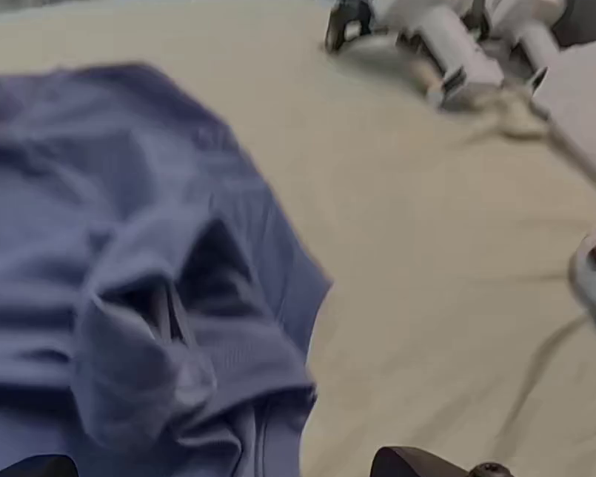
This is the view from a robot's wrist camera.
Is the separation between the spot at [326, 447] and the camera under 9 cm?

No.

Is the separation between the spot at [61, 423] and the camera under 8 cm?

No.

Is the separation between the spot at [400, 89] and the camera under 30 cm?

No.

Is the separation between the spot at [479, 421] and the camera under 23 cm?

Yes.

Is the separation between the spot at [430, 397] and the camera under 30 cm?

Yes.

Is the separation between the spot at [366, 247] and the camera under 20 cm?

No.

